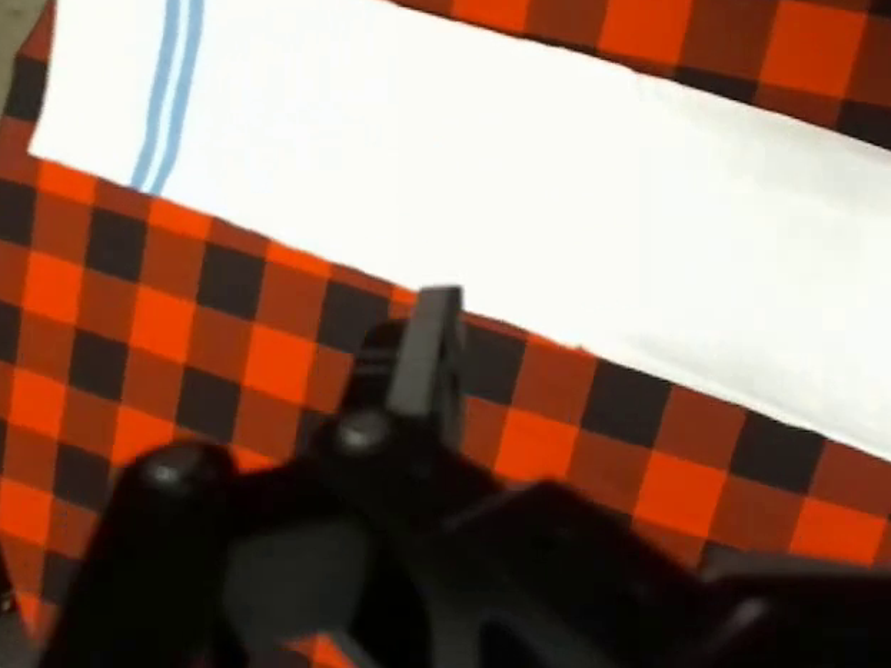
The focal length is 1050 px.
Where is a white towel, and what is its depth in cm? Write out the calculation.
Location: (760, 259)
Endpoints: (635, 366), (731, 102)
Size in the image = sqrt((731 - 635)**2 + (366 - 102)**2) = 281 px
True size ~ 14.7 cm
Depth = focal length * true size / size in the image = 1050 * 14.7 / 281 = 54.9 cm
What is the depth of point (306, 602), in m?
0.12
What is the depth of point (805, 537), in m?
0.54
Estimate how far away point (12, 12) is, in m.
1.59
